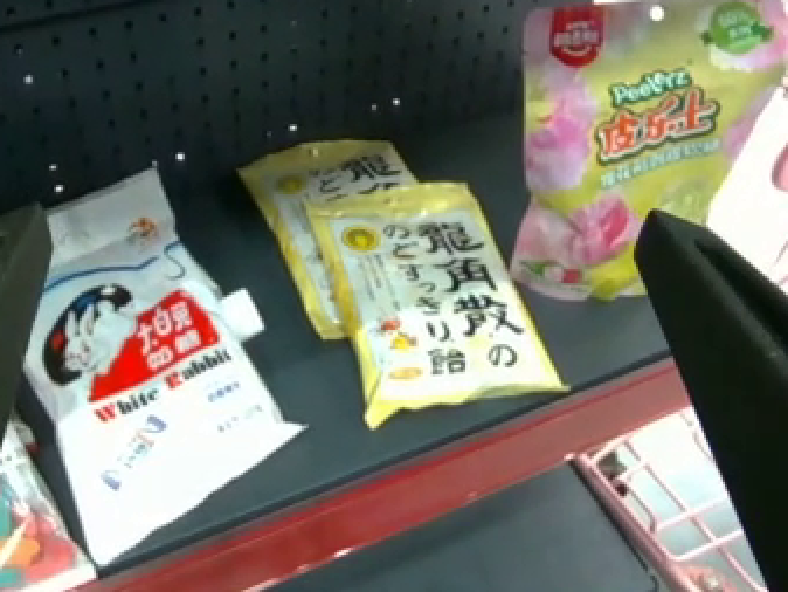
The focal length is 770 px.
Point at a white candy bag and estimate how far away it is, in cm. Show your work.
Pixel: (143, 380)
Edge pixels: (45, 407), (221, 306)
Span in the image = √((221 - 45)² + (407 - 306)²) = 203 px
Actual span ≈ 12.3 cm
Distance from the camera = focal length × actual span / span in the image = 770 × 12.3 / 203 = 46.7 cm
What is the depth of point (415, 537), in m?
0.84
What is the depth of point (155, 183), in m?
0.53
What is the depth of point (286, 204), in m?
0.59
